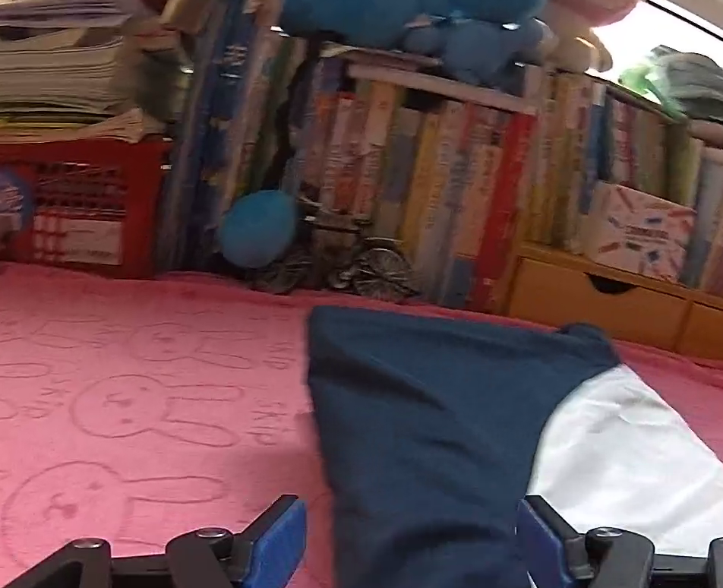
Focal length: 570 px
[request] Depth estimate for point [418, 585], please. Measure in inches.
[reply] 6 inches
[request] Estimate the distance from the camera to point [385, 251]. Measure in inches.
[reply] 23 inches
[request] Please verify whether the lens is less than 31 inches from point [55, 35]. Return a boolean.
[reply] True
[request] How far back from the lens is point [52, 338], in inches?
[reply] 15 inches
[request] How far off is point [301, 165] from point [385, 251], in inches?
[reply] 5 inches
[request] Which one is less deep in the scene, point [342, 526] or point [446, 89]?
[reply] Point [342, 526]
[request] Calculate the distance from point [446, 89] to point [342, 526]. Measure in inches.
[reply] 19 inches
